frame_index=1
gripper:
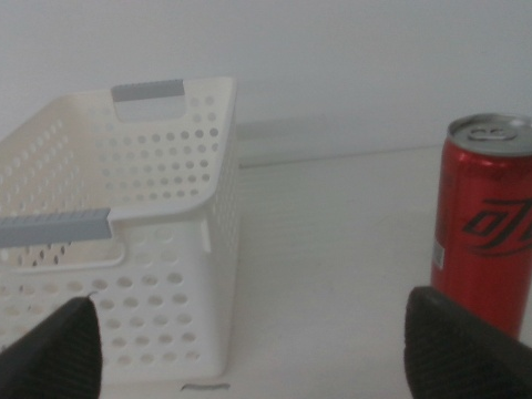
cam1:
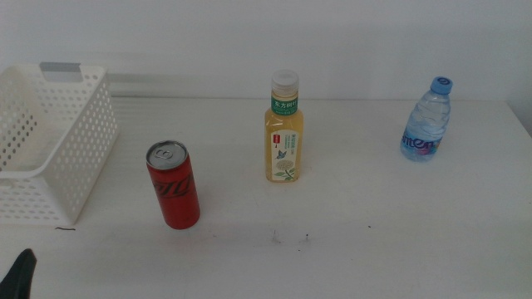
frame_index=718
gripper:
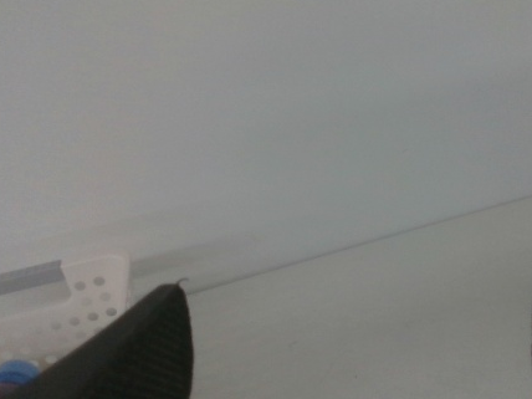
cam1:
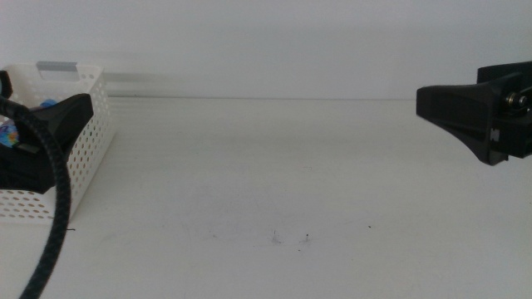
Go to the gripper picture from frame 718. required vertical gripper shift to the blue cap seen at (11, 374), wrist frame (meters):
0.237 down
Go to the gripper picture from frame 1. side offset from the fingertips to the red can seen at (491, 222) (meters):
0.131 to the right
